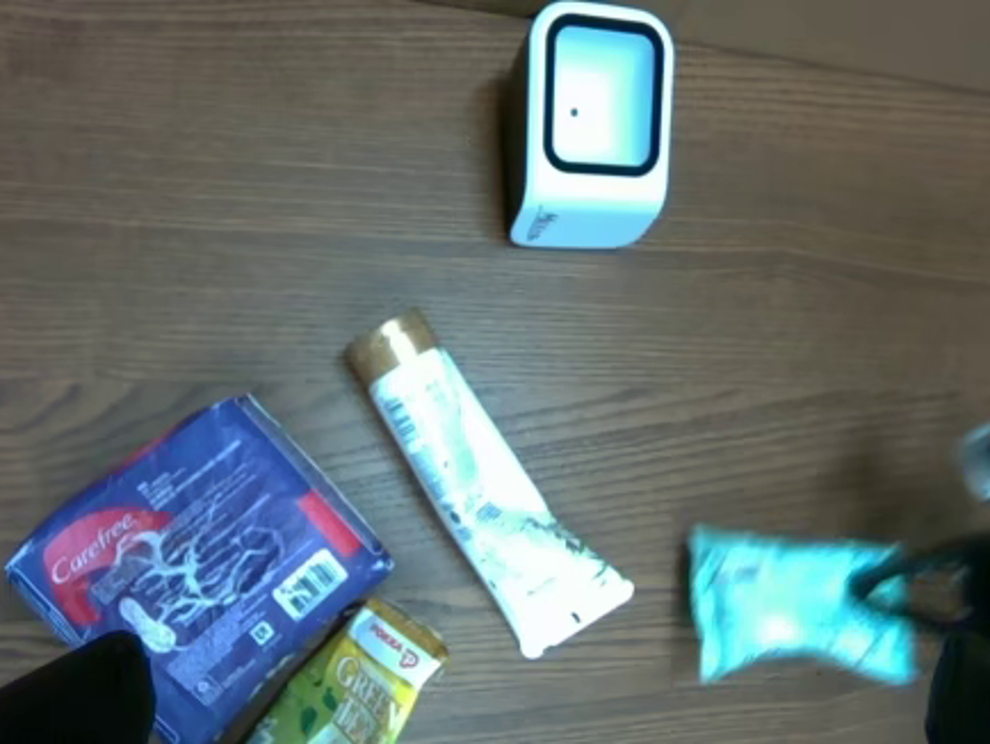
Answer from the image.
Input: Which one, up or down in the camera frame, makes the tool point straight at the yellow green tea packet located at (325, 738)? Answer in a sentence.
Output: For the fingers to point right at the yellow green tea packet located at (325, 738), the wrist-cam view says move down.
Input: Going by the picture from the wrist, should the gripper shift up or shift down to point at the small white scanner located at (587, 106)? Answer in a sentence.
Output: To point straight at the small white scanner located at (587, 106), the robot's hand shifts in its camera picture up.
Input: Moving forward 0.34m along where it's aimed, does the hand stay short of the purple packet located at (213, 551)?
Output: no
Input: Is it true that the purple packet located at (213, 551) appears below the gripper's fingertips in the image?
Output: No.
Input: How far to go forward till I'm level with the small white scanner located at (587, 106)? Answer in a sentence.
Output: Projected onto the approach axis, the distance from the fingertips to the small white scanner located at (587, 106) comes to 0.385m.
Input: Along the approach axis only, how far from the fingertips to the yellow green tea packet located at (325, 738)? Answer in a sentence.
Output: Projected onto the approach axis, the distance from the fingertips to the yellow green tea packet located at (325, 738) comes to 0.186m.
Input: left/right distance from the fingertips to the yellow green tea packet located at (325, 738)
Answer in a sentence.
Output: Laterally, the yellow green tea packet located at (325, 738) lies away from the gripper tips by 0.100m to the left.
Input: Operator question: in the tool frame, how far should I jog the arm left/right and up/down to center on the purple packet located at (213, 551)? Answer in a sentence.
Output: It's 0.148m to the left and 0.140m down in the gripper's frame.
